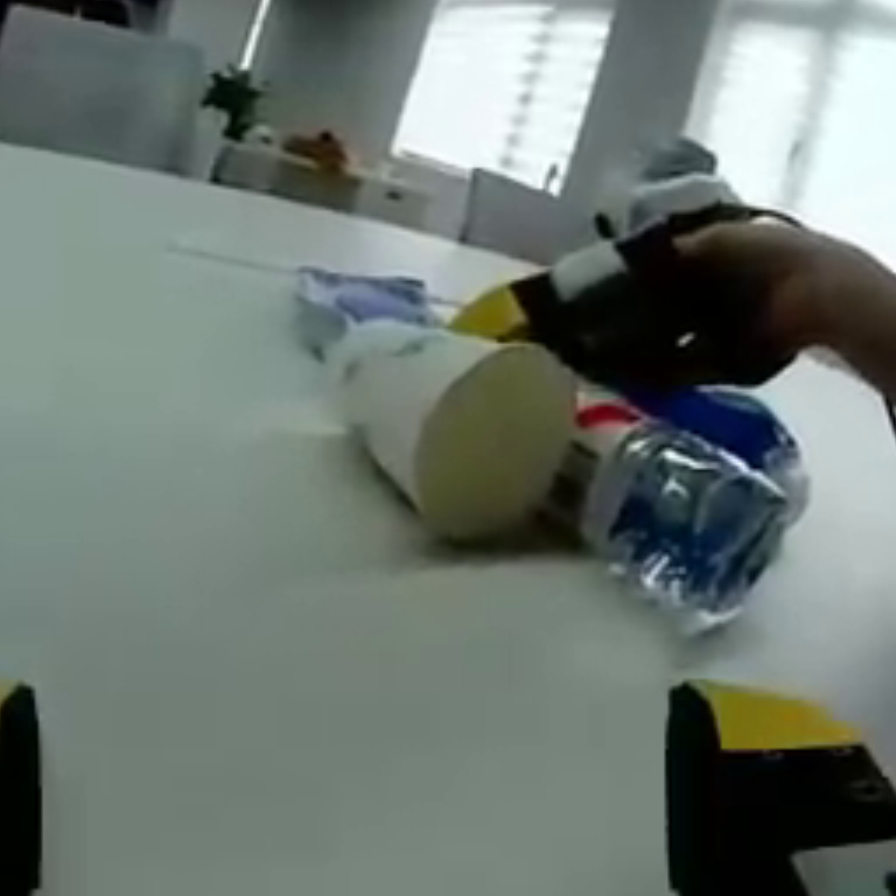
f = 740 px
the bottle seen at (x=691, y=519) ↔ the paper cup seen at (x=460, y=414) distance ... 9.2 centimetres
